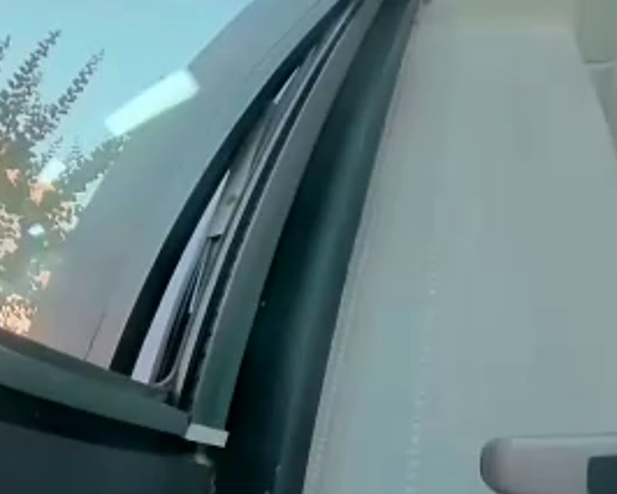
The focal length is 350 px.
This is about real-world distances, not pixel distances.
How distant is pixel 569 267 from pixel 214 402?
10.03 inches

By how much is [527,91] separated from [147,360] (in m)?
0.461

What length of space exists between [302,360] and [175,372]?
8.6 centimetres

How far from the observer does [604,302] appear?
17.6 centimetres

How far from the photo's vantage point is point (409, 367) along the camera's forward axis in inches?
8.64

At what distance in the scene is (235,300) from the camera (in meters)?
0.241

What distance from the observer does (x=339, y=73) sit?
412 millimetres

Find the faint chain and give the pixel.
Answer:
[414, 448]

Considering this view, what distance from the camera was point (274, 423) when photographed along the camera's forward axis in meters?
0.212

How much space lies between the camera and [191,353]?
22.2cm

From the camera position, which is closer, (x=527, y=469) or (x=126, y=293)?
(x=527, y=469)

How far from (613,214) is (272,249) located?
25.9cm

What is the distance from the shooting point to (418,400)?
202mm

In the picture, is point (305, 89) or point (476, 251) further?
point (305, 89)

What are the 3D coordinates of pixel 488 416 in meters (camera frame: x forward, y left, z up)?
(0.172, -0.106, -0.096)

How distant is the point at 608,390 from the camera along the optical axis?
0.143 m

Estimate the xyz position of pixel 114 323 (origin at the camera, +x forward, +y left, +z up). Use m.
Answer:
(0.281, 0.162, -0.053)

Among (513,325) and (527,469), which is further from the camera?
(513,325)
